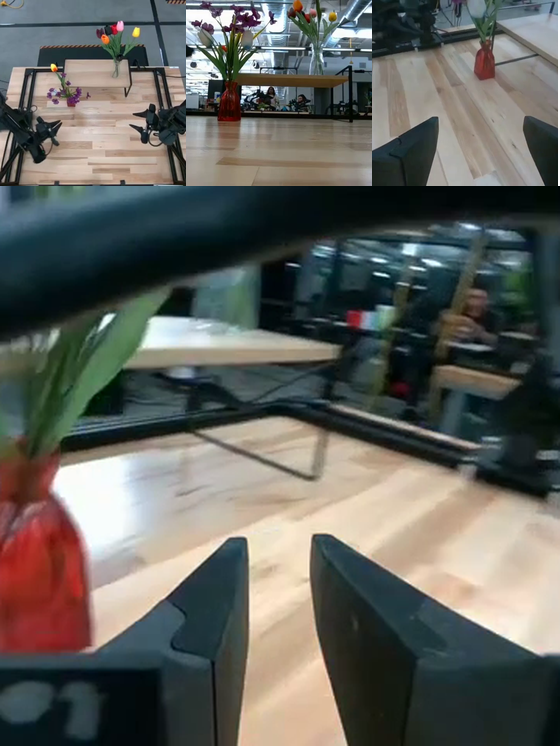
Give the depth of the red vase seen at column 25, row 568 relative to the camera. Give it in m. No need to be exact. Just the number.
0.22

What distance is point column 330, row 627 from the camera at? Give it in m. No need to be exact. Just the number.
0.09

What's the depth to point column 512, row 334? Give it in m. No need to be exact. Just the number.
2.26

What's the spatial distance between point column 420, row 535 and the red vase seen at column 25, row 568? Give it in m. No need to be exact. Just the number.
0.36

Determine whether point column 420, row 535 is positioned at a distance of less than 0.26m from the camera. Answer yes or no.
no

Which sits in front relative to the camera, point column 95, row 326 or point column 309, row 711?
point column 95, row 326

From this vantage point, how far off is point column 291, row 463? Give it in m. No need to be exact. Just the number.
0.61

